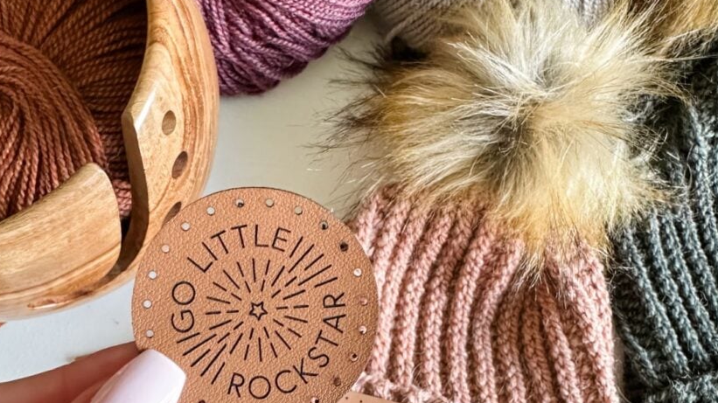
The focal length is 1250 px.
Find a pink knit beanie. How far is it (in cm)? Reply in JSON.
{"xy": [497, 371], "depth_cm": 45.0}
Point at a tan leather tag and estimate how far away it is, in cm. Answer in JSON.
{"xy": [257, 307], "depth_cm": 36.1}
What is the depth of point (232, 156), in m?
0.466
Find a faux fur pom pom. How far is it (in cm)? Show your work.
Pixel: (521, 119)
Opposite edges: (352, 111), (647, 138)
Span in pixels = √((647 − 352)² + (138 − 111)²) = 296 px
True span ≈ 10.2 cm
Distance from the camera = focal length × true span ÷ span in pixels = 1250 × 10.2 ÷ 296 = 43.1 cm
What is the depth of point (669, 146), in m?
0.450
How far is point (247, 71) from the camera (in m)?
0.445
